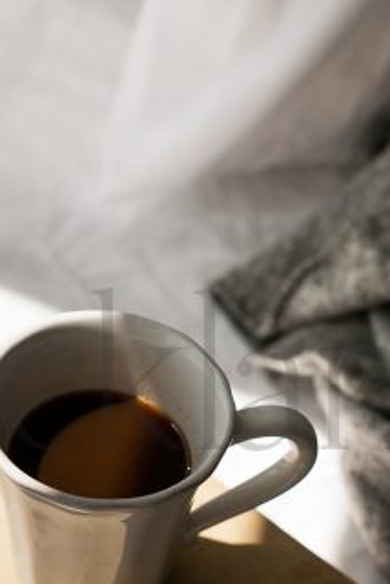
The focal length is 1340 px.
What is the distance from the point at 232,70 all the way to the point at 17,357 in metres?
0.38

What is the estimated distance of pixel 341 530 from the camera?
666 mm

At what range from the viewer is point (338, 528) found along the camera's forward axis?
26.2 inches

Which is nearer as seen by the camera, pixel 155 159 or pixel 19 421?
pixel 19 421

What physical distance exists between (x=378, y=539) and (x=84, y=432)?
0.20 metres

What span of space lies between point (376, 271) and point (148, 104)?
213 mm

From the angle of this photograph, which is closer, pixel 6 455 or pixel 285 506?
pixel 6 455

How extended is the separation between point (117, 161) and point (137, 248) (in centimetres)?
7

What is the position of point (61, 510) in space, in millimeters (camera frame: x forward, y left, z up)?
(466, 47, -77)

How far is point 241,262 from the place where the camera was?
2.66 feet

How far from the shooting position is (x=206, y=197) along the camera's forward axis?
862mm

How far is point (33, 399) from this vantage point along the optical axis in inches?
20.4

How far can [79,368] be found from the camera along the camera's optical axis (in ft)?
1.74

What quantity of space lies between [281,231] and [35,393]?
0.36m

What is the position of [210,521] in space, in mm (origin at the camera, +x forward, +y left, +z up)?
(524, -6, -90)

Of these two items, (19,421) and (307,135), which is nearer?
(19,421)

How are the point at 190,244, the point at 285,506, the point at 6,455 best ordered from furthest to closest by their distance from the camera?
1. the point at 190,244
2. the point at 285,506
3. the point at 6,455

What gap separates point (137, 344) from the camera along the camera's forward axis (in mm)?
520

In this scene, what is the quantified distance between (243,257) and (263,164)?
81mm

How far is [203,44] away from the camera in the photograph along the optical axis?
0.84m

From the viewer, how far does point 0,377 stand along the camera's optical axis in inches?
19.8

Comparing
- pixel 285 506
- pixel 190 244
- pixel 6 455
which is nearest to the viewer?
pixel 6 455

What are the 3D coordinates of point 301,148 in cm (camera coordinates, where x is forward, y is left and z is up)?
(88, -7, 9)
